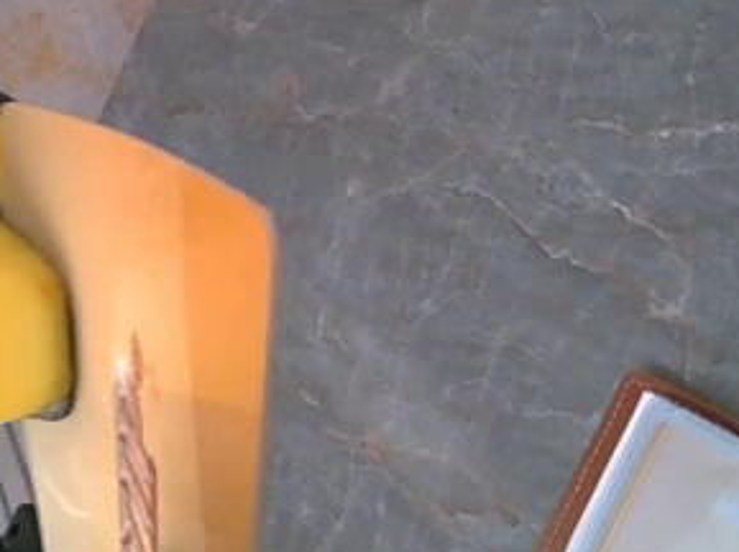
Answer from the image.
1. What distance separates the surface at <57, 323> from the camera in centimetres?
10.1 centimetres
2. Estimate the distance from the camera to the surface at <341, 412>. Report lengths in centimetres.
38.7 centimetres
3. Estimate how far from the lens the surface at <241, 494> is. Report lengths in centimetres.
7.4 centimetres
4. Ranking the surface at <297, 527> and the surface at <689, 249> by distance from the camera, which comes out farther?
The surface at <297, 527>
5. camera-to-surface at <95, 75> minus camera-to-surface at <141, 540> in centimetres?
56.5 centimetres
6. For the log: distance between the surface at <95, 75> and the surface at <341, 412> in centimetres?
37.2 centimetres
